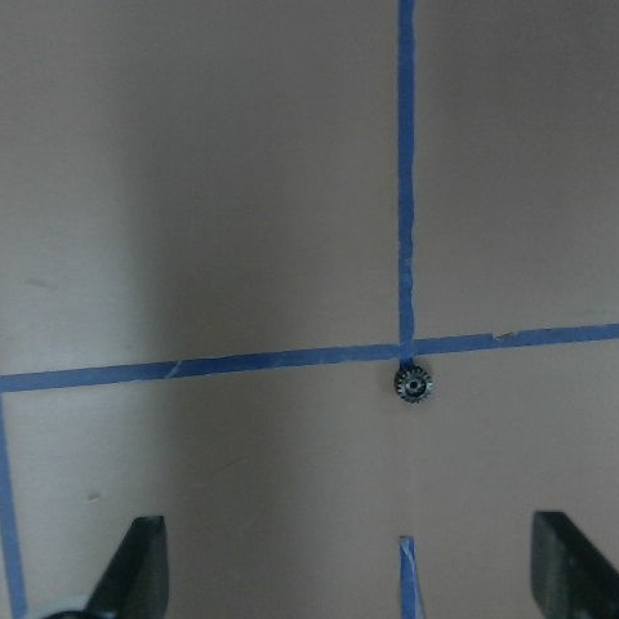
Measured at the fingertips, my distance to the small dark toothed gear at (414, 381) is 0.214 metres.
